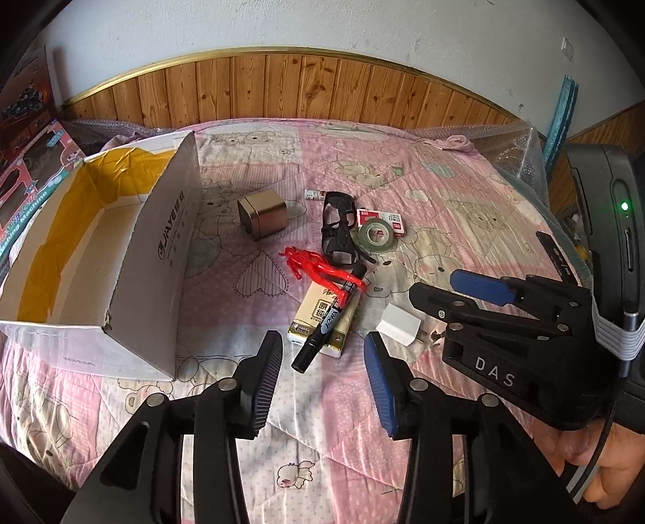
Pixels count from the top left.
Can the hand, opened 30 mm, get around the green tape roll? Return a boolean.
=> False
Say which is more distant from the camera: the black marker seen at (x=314, y=342) or the green tape roll.
=> The green tape roll.
How far away does the white cardboard box sit from the point where this was shot (mm)?
=> 262 mm.
